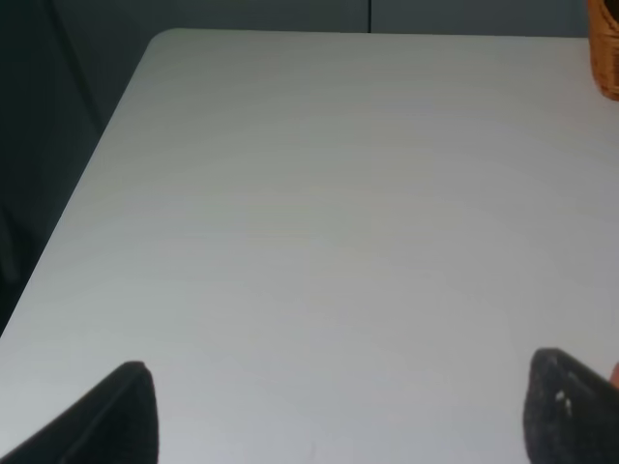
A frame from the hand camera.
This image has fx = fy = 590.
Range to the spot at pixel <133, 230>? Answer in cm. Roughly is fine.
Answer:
43 centimetres
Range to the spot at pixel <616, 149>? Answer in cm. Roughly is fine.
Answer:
46 centimetres
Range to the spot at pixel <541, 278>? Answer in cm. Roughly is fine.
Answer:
38 centimetres
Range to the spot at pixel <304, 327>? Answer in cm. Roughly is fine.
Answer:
36 centimetres
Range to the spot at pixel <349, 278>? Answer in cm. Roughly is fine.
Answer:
39 centimetres
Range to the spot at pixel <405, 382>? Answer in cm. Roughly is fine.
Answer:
34 centimetres
